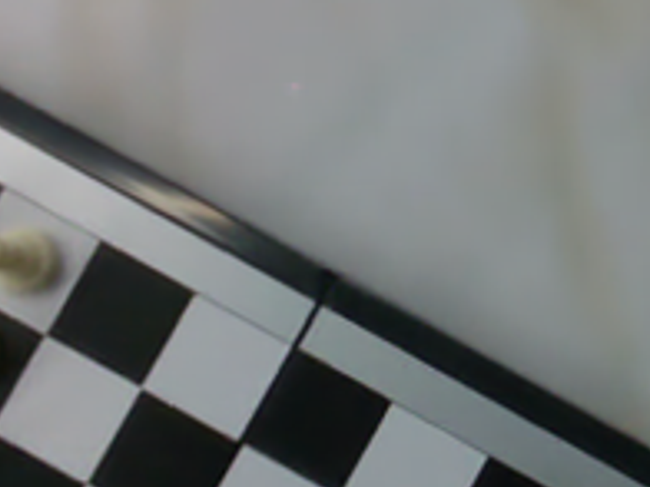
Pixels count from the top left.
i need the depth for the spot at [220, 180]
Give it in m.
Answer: 0.33 m
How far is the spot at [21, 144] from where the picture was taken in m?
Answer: 0.33 m
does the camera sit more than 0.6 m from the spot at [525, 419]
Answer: no
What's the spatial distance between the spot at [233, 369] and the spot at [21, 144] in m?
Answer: 0.06 m
